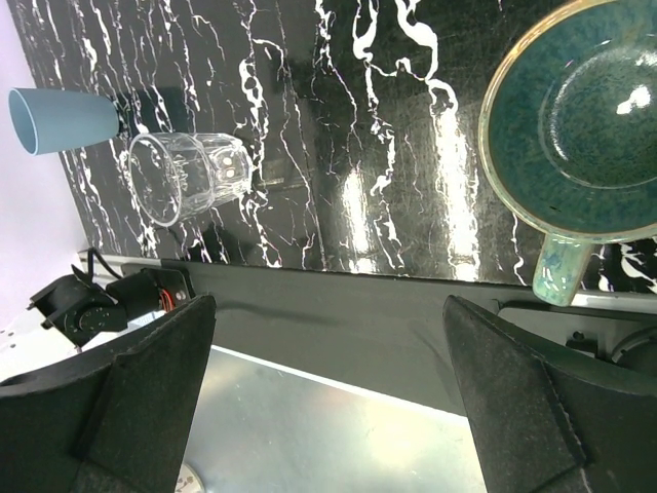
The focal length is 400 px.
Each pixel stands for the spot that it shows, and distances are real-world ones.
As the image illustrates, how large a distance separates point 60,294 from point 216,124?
1.000 ft

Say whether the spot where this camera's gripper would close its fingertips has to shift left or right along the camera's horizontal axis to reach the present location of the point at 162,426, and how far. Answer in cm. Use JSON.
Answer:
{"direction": "left", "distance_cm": 4.2}

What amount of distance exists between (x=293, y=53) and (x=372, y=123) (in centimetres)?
9.5

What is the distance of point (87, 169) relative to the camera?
65.3cm

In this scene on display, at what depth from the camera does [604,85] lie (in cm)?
21.2

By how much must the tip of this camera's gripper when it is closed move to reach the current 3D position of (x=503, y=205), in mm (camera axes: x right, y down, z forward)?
(114, -49, 115)

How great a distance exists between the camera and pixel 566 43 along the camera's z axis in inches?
7.40

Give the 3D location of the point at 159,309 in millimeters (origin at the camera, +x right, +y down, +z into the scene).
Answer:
(-262, 89, 606)

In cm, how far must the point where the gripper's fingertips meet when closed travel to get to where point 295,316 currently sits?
28.9

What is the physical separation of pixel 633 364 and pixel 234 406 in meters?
0.505

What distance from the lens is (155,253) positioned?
0.594 m

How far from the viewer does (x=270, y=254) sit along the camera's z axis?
42.8 cm

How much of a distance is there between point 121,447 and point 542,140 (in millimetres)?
250

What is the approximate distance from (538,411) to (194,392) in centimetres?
9.8

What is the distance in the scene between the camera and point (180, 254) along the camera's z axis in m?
0.549

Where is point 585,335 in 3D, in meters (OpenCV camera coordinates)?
(0.159, 0.053, 0.249)

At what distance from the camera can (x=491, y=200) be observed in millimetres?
268

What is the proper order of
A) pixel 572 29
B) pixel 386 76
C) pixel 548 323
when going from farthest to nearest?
pixel 386 76 > pixel 548 323 > pixel 572 29

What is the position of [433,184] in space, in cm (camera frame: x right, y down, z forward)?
(7.3, -4.8, 28.9)

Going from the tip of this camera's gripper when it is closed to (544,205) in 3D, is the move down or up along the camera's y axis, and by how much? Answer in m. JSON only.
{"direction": "up", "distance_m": 0.042}

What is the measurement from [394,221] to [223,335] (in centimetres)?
32.3

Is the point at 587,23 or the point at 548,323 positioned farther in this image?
the point at 548,323

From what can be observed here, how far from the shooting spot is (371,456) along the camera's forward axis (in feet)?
1.384

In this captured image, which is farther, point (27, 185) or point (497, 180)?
point (27, 185)

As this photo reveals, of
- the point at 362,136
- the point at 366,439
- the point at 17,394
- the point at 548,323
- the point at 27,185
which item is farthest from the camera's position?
the point at 27,185

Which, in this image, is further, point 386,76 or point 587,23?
point 386,76

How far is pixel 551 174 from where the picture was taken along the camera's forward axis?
0.758ft
